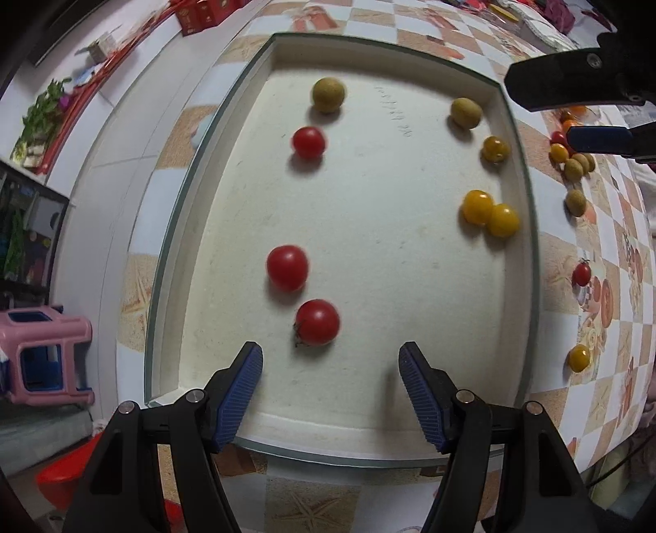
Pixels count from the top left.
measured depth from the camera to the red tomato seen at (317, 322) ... 12cm
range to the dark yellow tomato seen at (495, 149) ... 14cm
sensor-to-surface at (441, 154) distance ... 16cm
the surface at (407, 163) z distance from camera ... 15cm
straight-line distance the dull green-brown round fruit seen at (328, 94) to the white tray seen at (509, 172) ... 14cm
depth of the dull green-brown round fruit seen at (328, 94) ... 14cm
